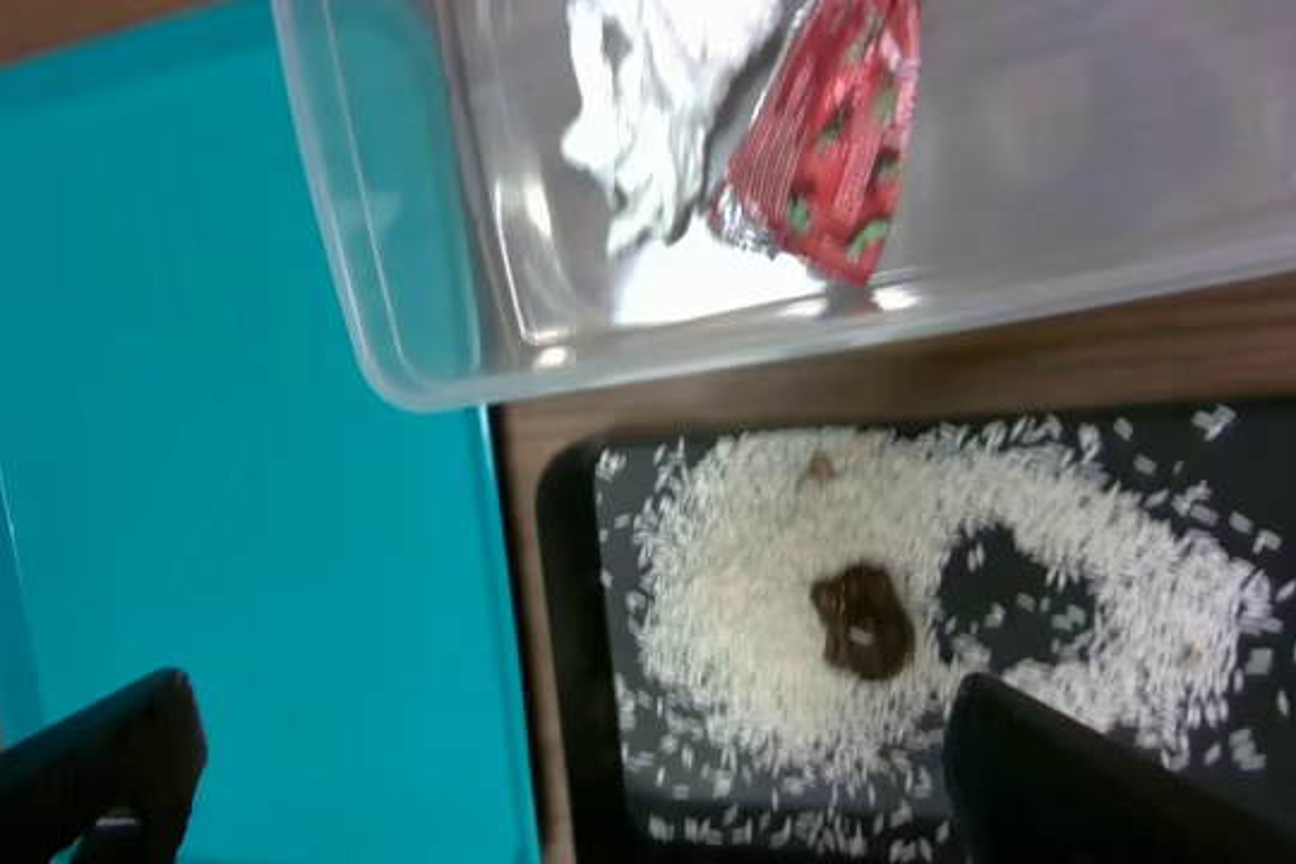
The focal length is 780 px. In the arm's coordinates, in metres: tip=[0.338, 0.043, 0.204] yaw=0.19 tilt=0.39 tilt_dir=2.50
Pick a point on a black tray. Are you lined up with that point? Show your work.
Black tray: pixel (1273, 464)
Where the gripper would land: (723, 447)
Gap right in the image ≈ 0.170 m
Gap up in the image ≈ 0.003 m
Image right, in the arm's axes = (cos(yaw), sin(yaw)) = (cos(0.19), sin(0.19)) = (0.982, 0.189)
Image up, in the arm's axes = (-sin(yaw), cos(yaw)) = (-0.189, 0.982)
Move = gap right * image right + gap up * image up = 0.170 * (0.982, 0.189) + 0.003 * (-0.189, 0.982) = (0.166, 0.035) m
Target = tip + move = (0.338, 0.043) + (0.166, 0.035) = (0.504, 0.078) m
Length of the move = sqrt(0.166^2 + 0.035^2) = 0.170 m
Lined up (within 0.02 m)? 0.170 >= 0.02, so no
